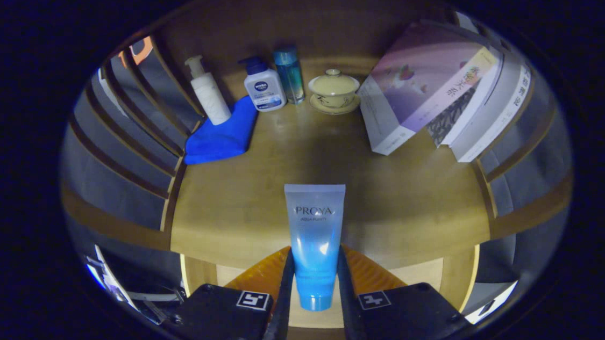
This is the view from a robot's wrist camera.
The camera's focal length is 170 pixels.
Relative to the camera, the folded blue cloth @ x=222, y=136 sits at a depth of 264 mm.
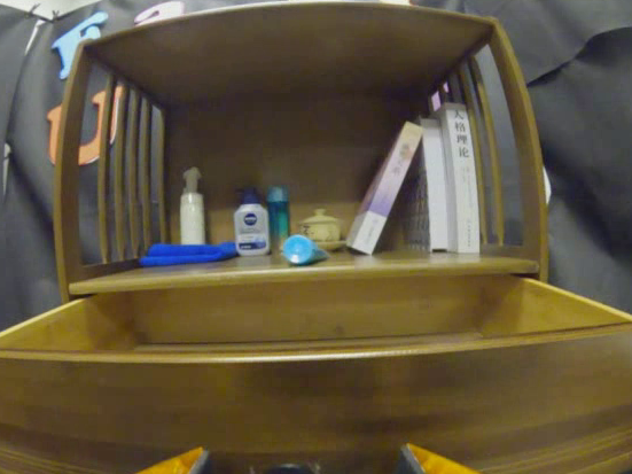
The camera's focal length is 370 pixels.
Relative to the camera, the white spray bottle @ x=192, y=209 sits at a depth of 649 mm.
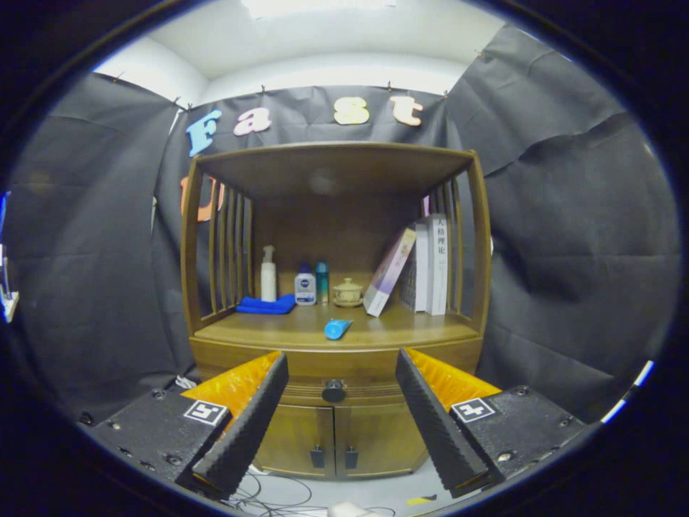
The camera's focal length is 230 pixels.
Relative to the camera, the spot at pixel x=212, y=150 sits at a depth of 1017 mm.
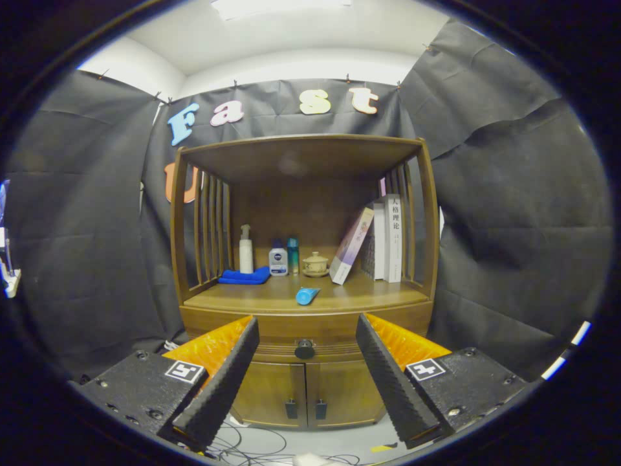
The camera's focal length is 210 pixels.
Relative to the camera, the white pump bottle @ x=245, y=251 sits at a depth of 659 mm.
